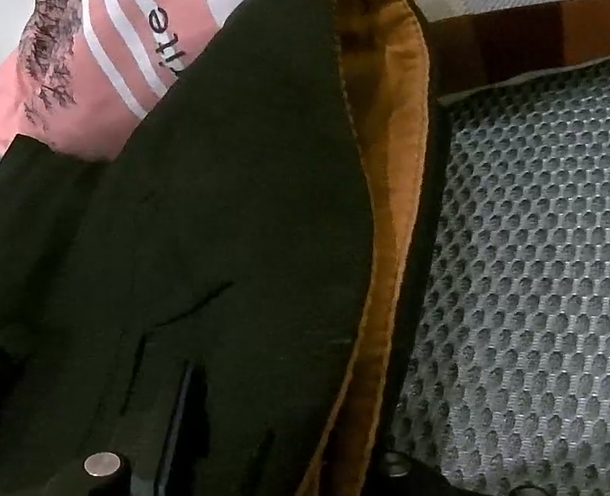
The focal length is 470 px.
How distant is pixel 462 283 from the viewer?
5.91 inches

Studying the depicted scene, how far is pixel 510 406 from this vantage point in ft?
0.395

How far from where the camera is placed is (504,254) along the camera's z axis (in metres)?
0.147

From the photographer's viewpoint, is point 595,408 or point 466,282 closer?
point 595,408

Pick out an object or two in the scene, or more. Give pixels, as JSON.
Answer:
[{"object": "pants", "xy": [234, 210]}]

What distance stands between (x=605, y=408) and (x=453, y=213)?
0.087 m

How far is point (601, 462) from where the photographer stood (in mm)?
98

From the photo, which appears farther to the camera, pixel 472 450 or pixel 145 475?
pixel 472 450

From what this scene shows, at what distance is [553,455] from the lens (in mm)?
107

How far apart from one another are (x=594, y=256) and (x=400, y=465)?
94 mm

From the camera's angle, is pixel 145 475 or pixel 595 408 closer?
pixel 145 475

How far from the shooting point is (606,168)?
140mm

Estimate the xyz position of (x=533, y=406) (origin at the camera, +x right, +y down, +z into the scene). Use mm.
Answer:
(66, 44, 117)

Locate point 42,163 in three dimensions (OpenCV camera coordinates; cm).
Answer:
(-16.1, -5.3, 25.5)

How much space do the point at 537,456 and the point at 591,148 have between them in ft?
0.353

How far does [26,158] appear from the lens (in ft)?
0.834

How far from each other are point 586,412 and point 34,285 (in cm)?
25.3

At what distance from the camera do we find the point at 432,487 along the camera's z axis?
3.13 inches
